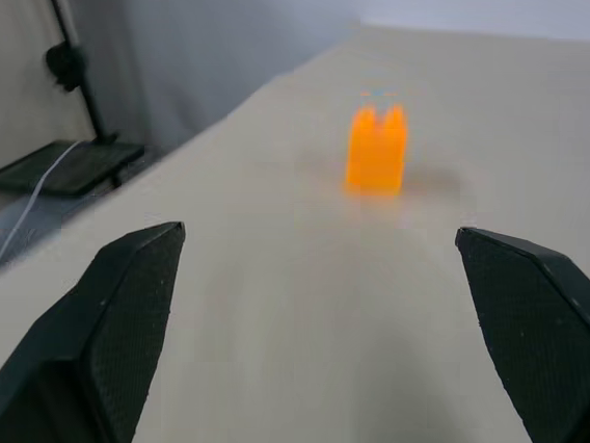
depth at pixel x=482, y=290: 0.092 metres
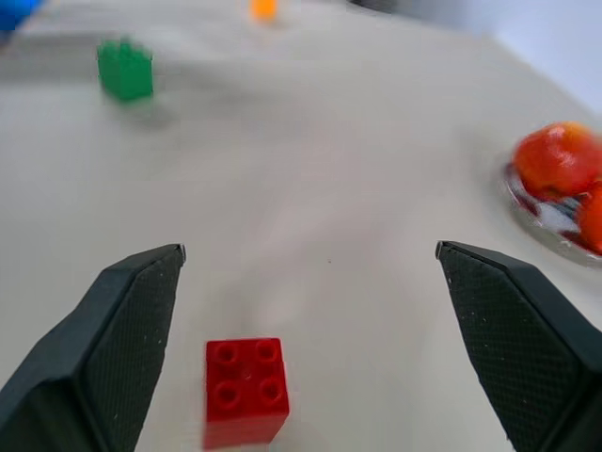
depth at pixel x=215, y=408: 0.129 metres
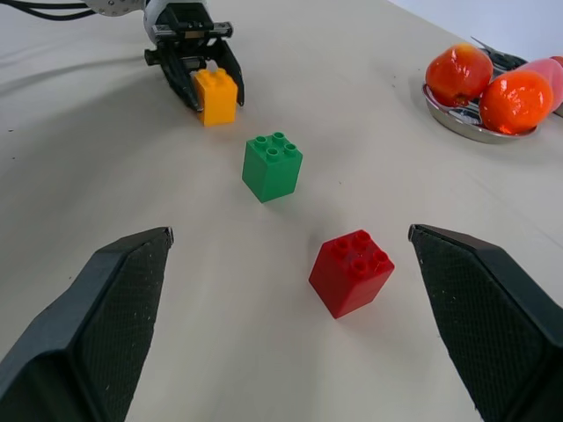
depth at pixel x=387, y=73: 0.492 metres
